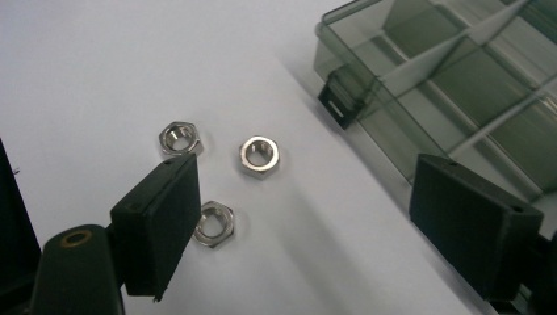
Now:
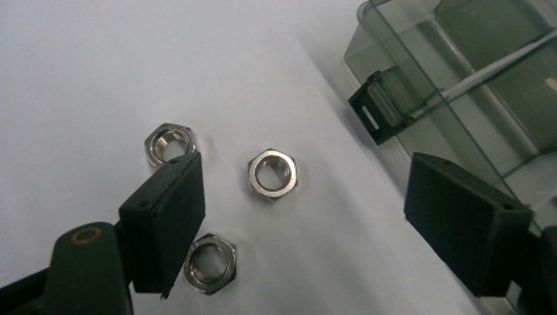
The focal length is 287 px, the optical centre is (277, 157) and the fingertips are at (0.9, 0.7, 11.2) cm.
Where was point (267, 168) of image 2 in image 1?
[254, 149]
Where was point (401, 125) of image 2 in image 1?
[355, 108]
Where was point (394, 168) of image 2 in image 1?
[361, 149]
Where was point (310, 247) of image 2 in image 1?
[294, 211]
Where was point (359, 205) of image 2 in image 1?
[333, 177]
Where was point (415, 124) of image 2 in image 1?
[368, 107]
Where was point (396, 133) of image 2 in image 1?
[354, 116]
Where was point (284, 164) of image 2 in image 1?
[267, 146]
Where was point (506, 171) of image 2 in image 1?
[449, 146]
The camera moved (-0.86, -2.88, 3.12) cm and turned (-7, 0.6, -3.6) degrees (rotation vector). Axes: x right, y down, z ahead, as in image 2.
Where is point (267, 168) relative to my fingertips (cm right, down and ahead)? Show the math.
In image 1: (254, 149)
Lens distortion: small
With the camera's turn undone = (254, 149) rotated by (7, -0.6, 3.6) degrees = (252, 112)
Parallax in y = 112 - 168 = -56 px
Pixels from centre = 112 - 157 = -45 px
Depth = (focal length * move down - pixels from centre * move ahead) / parallax = (287 * (-2.88) - (-45) * 3.12) / (-56) = (-826.56 - (-140.4)) / (-56) = -686.16 / (-56) = 12.3 cm
Right of the camera = (x - centre x) * depth / focal length = (267 - 277) * 12.3 / 287 = -0.4 cm
Down from the camera = (y - centre y) * depth / focal length = (168 - 157) * 12.3 / 287 = 0.5 cm
From the fingertips = (right, down, depth) - fingertips = (-0.4, 0.5, 12.3) - (0.9, 0.7, 11.2) = (-1.3, -0.2, 1.1) cm
Would closing now pinch that exact spot? maybe
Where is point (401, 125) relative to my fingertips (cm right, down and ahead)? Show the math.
In image 1: (355, 108)
Lens distortion: small
With the camera's turn undone = (355, 108) rotated by (7, -0.6, 3.6) degrees = (358, 76)
Parallax in y = 76 - 125 = -49 px
Pixels from centre = 76 - 157 = -81 px
Depth = (focal length * move down - pixels from centre * move ahead) / parallax = (287 * (-2.88) - (-81) * 3.12) / (-49) = (-826.56 - (-252.72)) / (-49) = -573.84 / (-49) = 11.7 cm
Right of the camera = (x - centre x) * depth / focal length = (401 - 277) * 11.7 / 287 = 5.1 cm
Down from the camera = (y - centre y) * depth / focal length = (125 - 157) * 11.7 / 287 = -1.3 cm
From the fingertips = (right, down, depth) - fingertips = (5.1, -1.3, 11.7) - (0.9, 0.7, 11.2) = (4.2, -2.0, 0.5) cm
Would closing now pinch that exact spot? maybe
